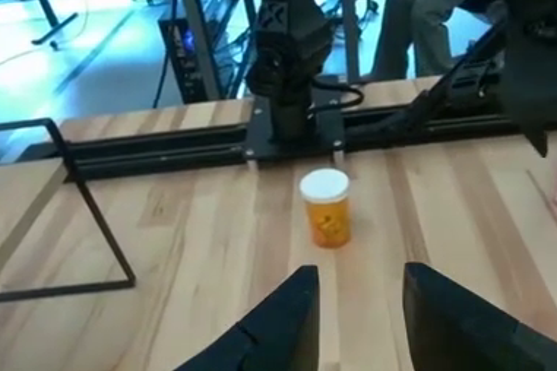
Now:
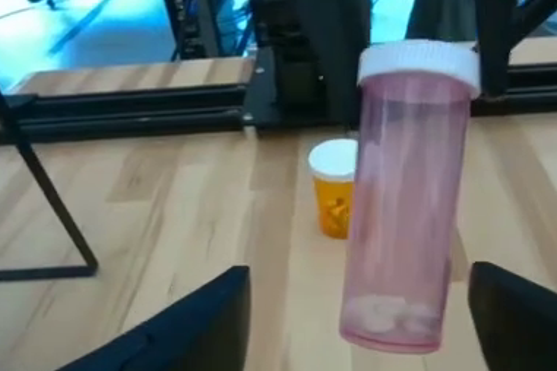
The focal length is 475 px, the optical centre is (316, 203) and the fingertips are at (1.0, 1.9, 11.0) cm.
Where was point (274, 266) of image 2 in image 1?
[278, 272]
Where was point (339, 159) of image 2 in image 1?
[326, 185]
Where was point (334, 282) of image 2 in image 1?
[325, 282]
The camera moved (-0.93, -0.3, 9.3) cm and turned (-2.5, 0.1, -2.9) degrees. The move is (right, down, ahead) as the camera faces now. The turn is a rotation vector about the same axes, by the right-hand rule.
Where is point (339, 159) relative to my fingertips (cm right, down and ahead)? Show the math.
In image 1: (326, 185)
Lens distortion: small, but the point shifts too little to triangulate reliably
Depth by eye ≈ 34.6 cm
Right of the camera = (x − centre x) × depth ÷ focal length = (339 − 316) × 34.6 ÷ 475 = 1.7 cm
Down from the camera = (y − centre y) × depth ÷ focal length = (159 − 203) × 34.6 ÷ 475 = -3.2 cm
From the fingertips = (right, down, depth) − fingertips = (1.7, -3.2, 34.6) − (1.0, 1.9, 11.0) = (0.7, -5.1, 23.6) cm
Would closing now pinch that exact spot? no
